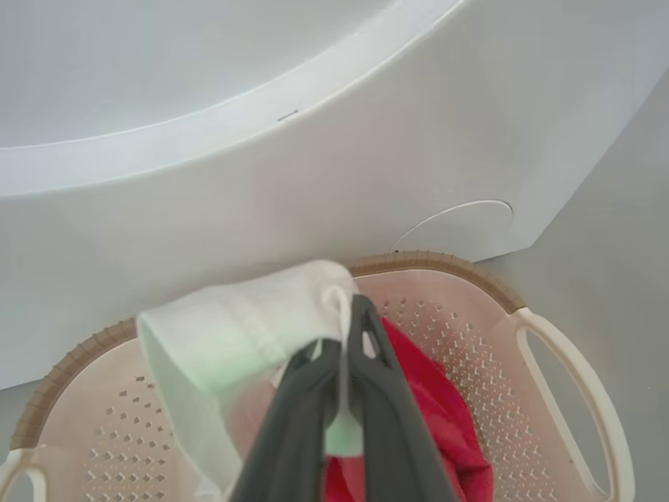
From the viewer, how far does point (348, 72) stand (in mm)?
181

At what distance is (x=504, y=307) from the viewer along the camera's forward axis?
257mm

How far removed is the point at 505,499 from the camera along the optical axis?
242 mm

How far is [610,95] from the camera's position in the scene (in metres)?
0.207

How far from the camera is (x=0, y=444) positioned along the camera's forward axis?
31.5 cm

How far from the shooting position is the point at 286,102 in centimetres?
18.7
